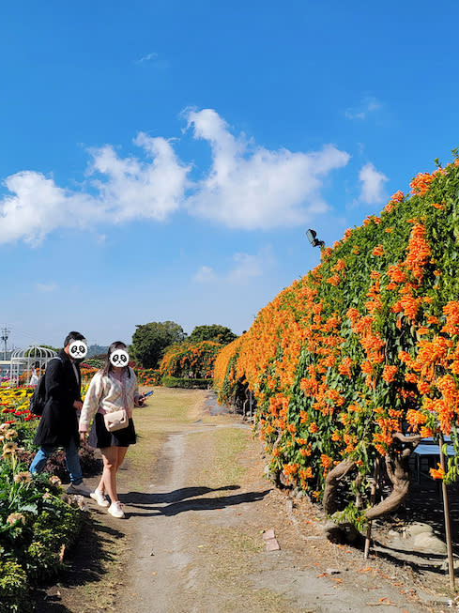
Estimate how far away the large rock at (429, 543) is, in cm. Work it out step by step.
Edges: (412, 541), (445, 545)
Actual size ≈ 32.3 cm
Size in pixels = √((445 - 412)² + (545 - 541)²) = 33 px
Focal length ≈ 490 px
Distance = focal length · actual size / size in pixels = 490 · 32.3 / 33 = 479.6 cm
